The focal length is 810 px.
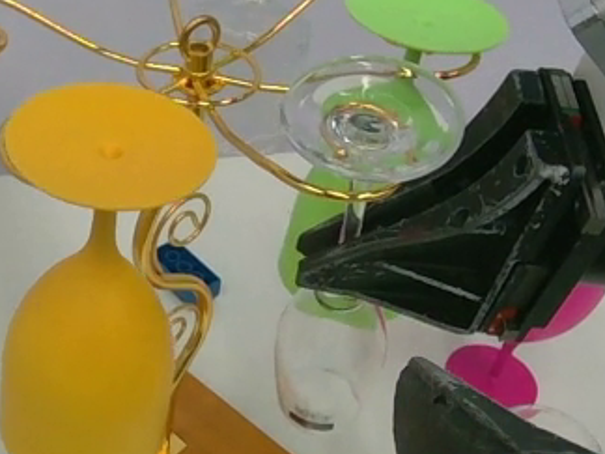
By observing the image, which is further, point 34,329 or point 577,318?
point 577,318

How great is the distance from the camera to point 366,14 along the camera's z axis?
0.382 metres

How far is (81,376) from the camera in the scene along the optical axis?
0.319 metres

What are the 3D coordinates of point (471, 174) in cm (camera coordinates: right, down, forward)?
(6.6, -2.1, 34.1)

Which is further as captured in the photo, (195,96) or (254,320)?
(254,320)

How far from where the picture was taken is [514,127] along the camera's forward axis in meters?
0.324

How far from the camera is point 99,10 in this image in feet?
2.357

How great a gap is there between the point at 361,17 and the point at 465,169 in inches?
3.57

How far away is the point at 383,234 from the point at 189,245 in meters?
0.425

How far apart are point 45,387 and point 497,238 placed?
19.1 cm

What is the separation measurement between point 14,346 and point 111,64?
47.7 cm

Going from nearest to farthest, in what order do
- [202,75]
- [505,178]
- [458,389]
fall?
[458,389] → [505,178] → [202,75]

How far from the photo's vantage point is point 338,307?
386 mm

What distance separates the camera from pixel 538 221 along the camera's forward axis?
0.311 metres

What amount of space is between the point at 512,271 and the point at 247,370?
357mm

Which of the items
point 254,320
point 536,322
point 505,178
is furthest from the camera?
point 254,320

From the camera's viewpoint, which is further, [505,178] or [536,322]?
[536,322]

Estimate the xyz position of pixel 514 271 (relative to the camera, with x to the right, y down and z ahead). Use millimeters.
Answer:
(80, 18, 327)

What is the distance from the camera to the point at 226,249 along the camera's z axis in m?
0.752

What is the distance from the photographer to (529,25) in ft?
2.902

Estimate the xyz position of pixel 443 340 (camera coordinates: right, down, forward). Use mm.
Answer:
(117, 98, 710)

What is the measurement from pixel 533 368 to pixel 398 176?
45.8 cm

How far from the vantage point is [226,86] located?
1.242ft
